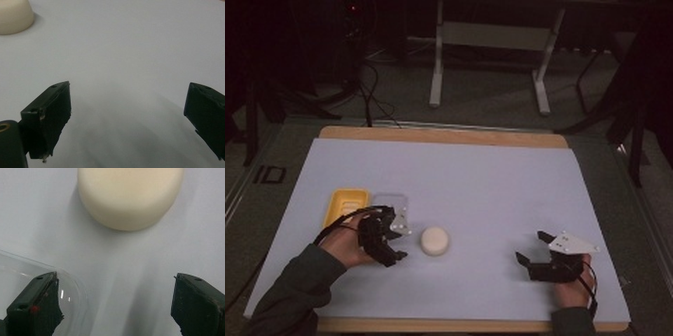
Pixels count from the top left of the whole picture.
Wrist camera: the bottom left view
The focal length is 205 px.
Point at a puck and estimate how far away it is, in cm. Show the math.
Position in the image: (130, 194)
Opposite edges: (81, 199), (174, 199)
Span in the image = 174 - 81 = 93 px
Physical span ≈ 5.6 cm
Depth = focal length × physical span / span in the image = 205 × 5.6 / 93 = 12.3 cm
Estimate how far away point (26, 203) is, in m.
0.167
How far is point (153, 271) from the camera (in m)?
0.144
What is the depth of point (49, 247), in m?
0.159
